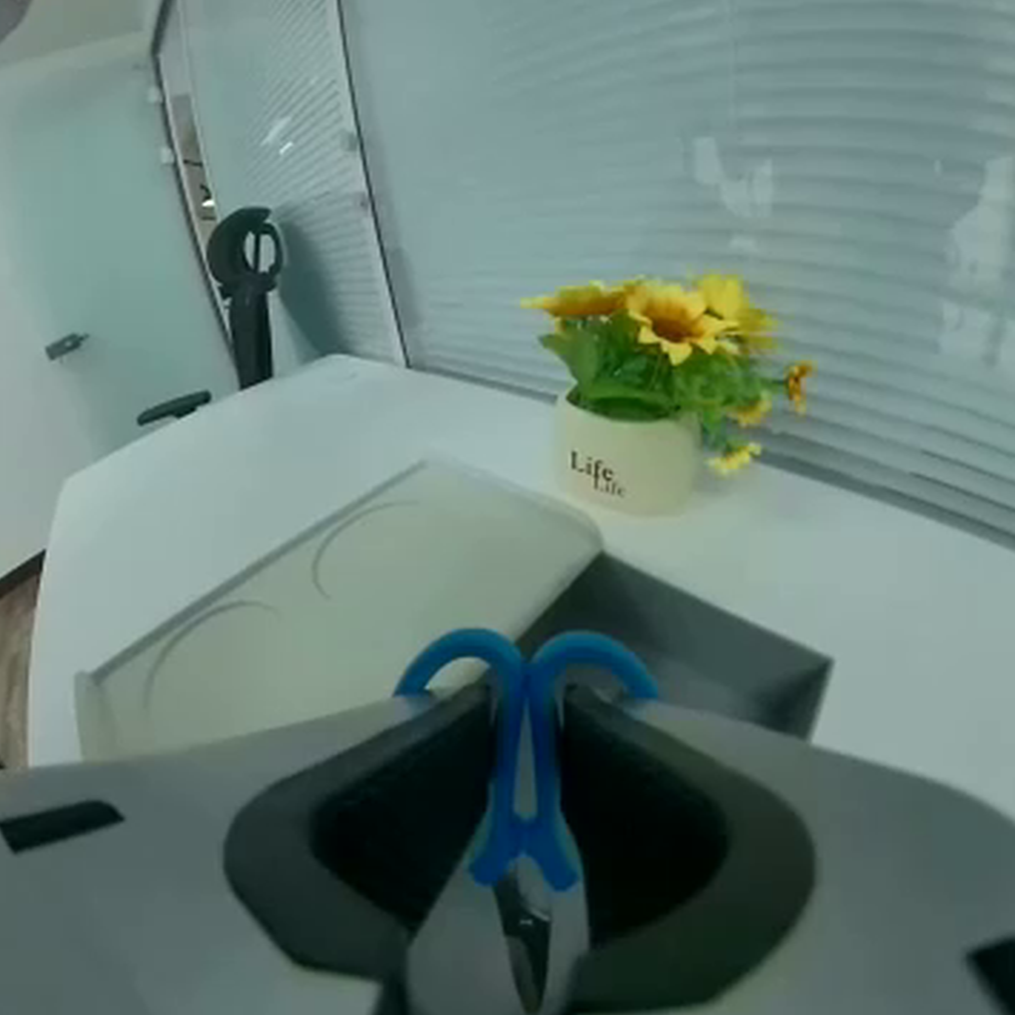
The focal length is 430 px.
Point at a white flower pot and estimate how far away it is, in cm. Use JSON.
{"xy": [613, 464], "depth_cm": 30.6}
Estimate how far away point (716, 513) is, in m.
0.319
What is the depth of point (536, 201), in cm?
41.1
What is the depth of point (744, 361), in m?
0.247
